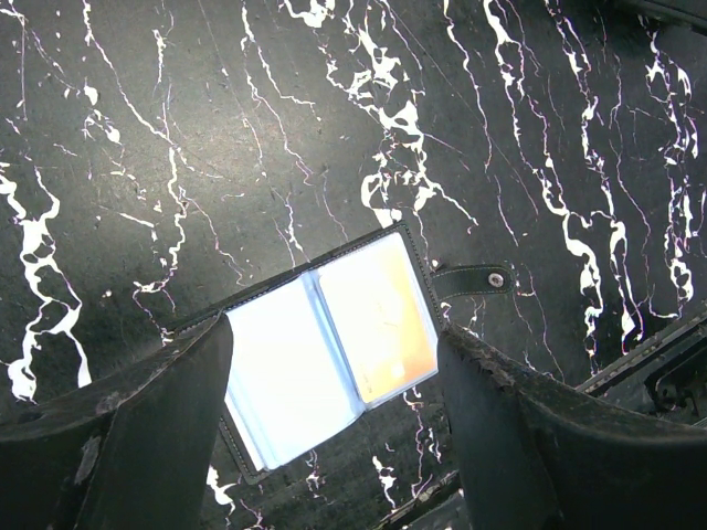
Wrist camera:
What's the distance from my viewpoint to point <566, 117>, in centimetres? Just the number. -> 36.4
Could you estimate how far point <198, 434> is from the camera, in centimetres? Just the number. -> 11.5
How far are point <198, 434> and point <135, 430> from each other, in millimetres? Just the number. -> 38
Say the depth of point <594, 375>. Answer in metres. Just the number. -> 0.390
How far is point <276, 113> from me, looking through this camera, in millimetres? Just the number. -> 275
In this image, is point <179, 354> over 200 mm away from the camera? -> no
